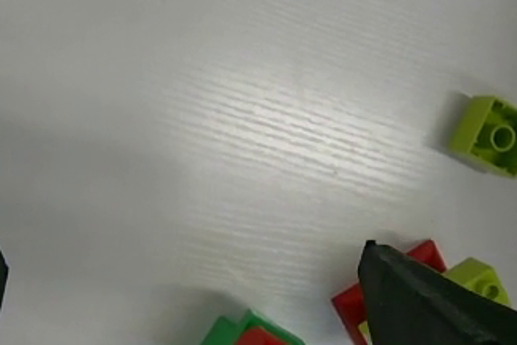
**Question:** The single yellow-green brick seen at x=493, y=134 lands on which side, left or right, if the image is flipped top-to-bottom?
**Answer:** right

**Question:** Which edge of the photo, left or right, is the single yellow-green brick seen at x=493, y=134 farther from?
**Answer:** left

